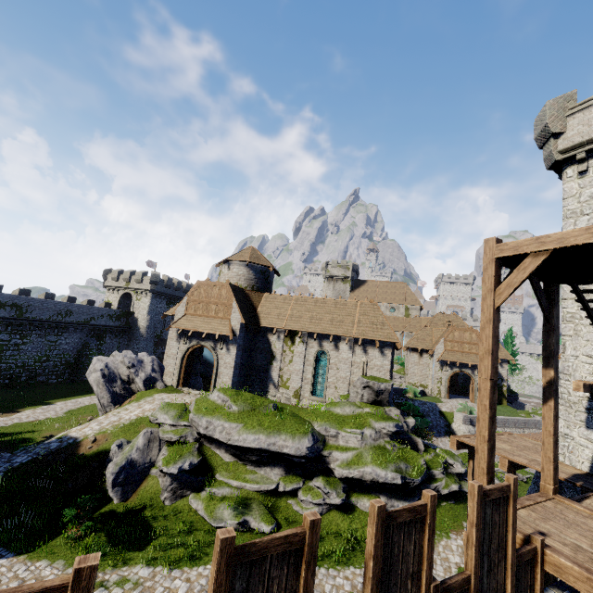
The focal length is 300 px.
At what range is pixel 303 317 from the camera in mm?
25938

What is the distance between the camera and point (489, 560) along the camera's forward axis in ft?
15.1

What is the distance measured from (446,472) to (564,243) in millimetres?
19203

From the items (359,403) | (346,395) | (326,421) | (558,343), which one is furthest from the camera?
(346,395)

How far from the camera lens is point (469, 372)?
121 ft

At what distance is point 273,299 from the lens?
91.7ft

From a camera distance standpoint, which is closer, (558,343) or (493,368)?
(493,368)

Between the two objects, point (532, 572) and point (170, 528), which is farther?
point (170, 528)

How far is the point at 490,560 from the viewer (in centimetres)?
461

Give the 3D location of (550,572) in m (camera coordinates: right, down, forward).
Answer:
(4.37, 4.74, 5.10)

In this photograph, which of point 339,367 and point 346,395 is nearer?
point 346,395

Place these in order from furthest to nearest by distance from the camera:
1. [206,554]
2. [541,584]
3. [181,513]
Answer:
[181,513], [206,554], [541,584]

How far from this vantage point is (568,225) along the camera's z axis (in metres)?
14.1

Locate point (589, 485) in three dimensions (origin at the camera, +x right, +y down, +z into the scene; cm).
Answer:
(1008, 648, 1019)

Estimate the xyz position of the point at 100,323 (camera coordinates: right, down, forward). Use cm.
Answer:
(-2859, 399, 4325)

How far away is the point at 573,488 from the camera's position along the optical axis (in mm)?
11727

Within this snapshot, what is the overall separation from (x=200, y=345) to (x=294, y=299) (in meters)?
9.08

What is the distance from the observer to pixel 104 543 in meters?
12.0

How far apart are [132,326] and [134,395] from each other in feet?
96.7

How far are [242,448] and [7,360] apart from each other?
3429cm

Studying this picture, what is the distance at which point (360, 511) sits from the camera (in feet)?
51.8

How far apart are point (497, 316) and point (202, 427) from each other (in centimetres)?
1541

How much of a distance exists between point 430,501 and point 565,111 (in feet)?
64.0
